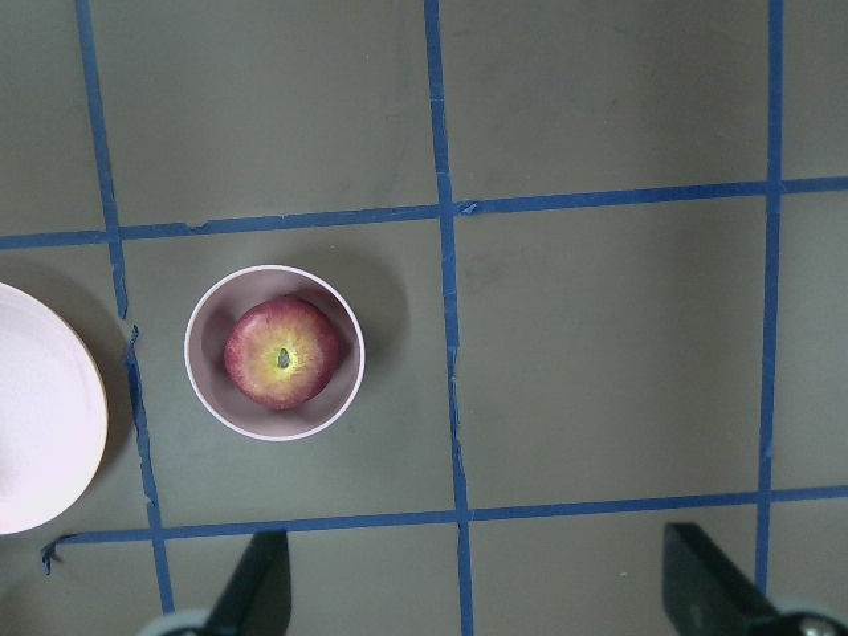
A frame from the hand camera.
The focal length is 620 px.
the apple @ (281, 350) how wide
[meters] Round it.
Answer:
About 0.07 m.
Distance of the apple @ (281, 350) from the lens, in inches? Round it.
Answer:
About 15 in.
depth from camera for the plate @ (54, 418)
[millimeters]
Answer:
About 468 mm.
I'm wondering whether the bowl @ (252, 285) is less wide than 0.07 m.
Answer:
No.
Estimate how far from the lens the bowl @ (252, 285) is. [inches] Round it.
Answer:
About 17 in.
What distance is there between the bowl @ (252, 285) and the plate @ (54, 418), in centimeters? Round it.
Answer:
About 19 cm.
